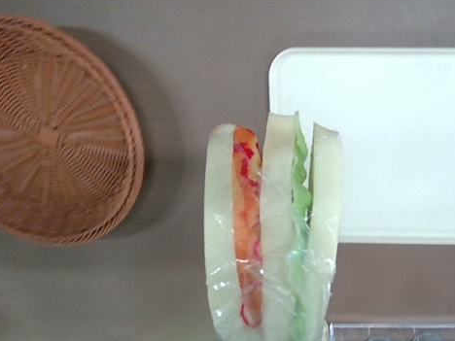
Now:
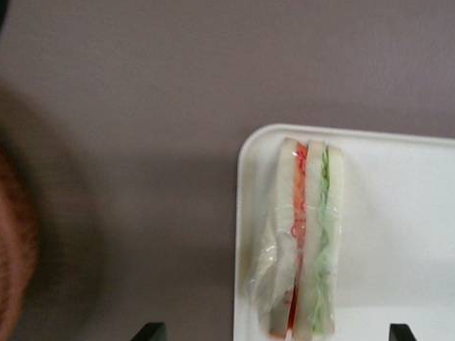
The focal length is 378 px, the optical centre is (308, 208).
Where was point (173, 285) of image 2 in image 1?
hidden
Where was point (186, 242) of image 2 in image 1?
hidden
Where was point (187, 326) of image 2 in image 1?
hidden
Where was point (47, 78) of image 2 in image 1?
[140, 31]
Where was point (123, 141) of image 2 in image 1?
[192, 69]
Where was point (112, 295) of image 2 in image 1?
[190, 176]
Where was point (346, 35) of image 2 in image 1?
out of view
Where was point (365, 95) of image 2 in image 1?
[343, 25]
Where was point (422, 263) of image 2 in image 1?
[388, 133]
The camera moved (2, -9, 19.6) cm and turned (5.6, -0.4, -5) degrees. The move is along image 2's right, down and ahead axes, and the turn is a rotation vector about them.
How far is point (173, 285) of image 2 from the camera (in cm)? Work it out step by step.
In image 1: hidden, so can't triangulate
Depth by eye ~ 35.0 cm
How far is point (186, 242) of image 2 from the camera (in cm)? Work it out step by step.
In image 1: hidden, so can't triangulate
Depth by eye ~ 33.8 cm
